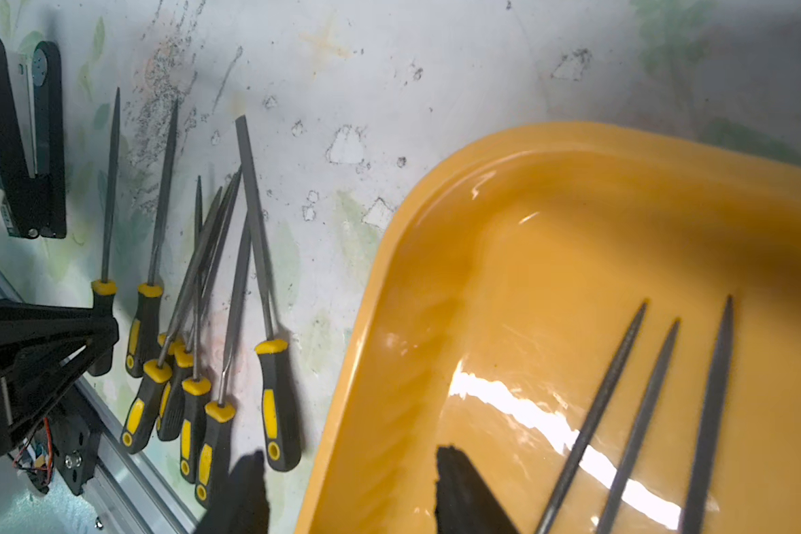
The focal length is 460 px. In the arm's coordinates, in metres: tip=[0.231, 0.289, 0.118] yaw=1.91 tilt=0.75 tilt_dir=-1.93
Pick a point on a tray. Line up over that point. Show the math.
Tray: at (571, 221)
Going straight down, the gripper lands at: (497, 347)
Offset right in the picture ~ 0.026 m
Offset up in the picture ~ 0.047 m
Picture right, in the arm's axes = (cos(yaw), sin(yaw)) = (cos(1.91), sin(1.91)) = (-0.333, 0.943)
Picture up, in the arm's axes = (-sin(yaw), cos(yaw)) = (-0.943, -0.333)
Move = offset right * picture right + offset up * picture up = 0.026 * (-0.333, 0.943) + 0.047 * (-0.943, -0.333) = (-0.053, 0.009) m
New position = tip + move = (0.231, 0.289) + (-0.053, 0.009) = (0.178, 0.298) m
Length of the move = sqrt((-0.053)**2 + 0.009**2) = 0.054 m
Lined up to begin with (within 0.02 m)? 0.054 >= 0.02, so no
